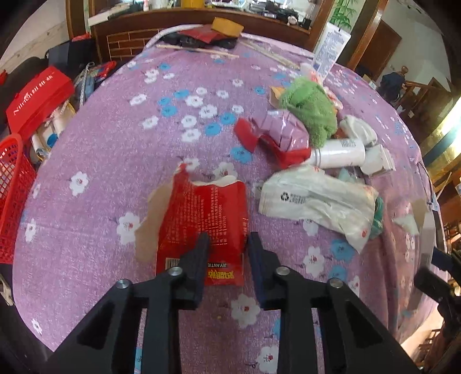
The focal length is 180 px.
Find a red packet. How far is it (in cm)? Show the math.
Pixel: (199, 206)
Edge pixels: (162, 221), (247, 229)
Size in pixels = √((247 − 162)² + (229 − 221)²) = 85 px
True size ≈ 5.8 cm
Distance = focal length × true size ÷ size in pixels = 180 × 5.8 ÷ 85 = 12.3 cm
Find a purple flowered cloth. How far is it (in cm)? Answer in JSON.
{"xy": [170, 108], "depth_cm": 19.4}
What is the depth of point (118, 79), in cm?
21.1
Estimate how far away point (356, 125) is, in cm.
17.4
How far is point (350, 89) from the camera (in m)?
0.383
